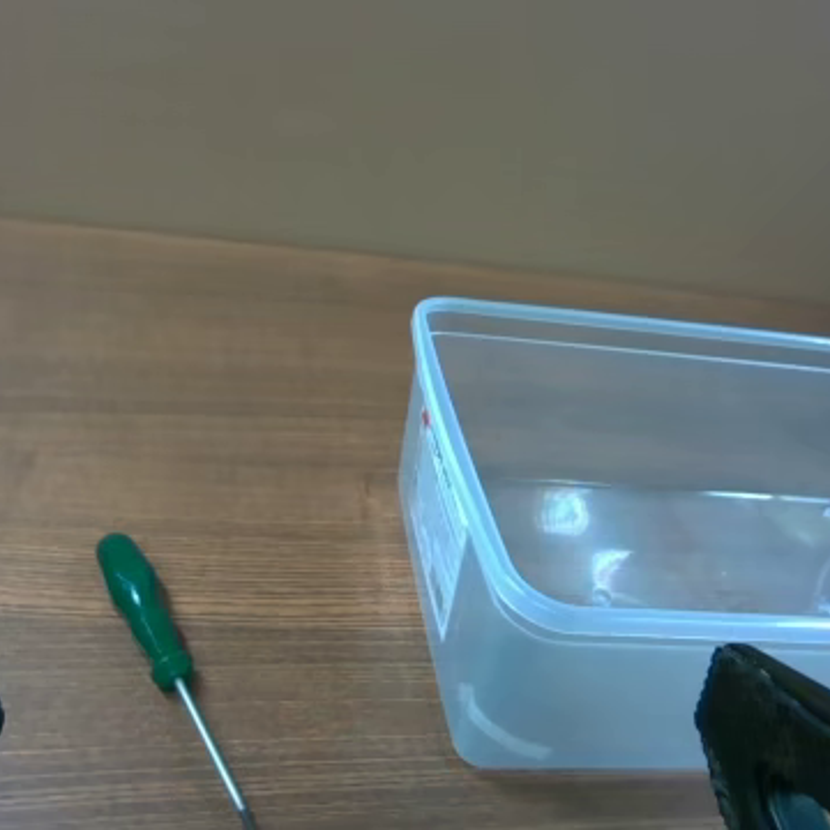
### To tow the green screwdriver near (134, 589) toward the nearer side edge of the picture, do you pull it left?
yes

### To back off from the green screwdriver near (134, 589), should the gripper head right or left in the camera's view?
right

### Would the NumPy slice img[:, img.shape[1] // 2:] include the part of the container near (688, 485)?
yes

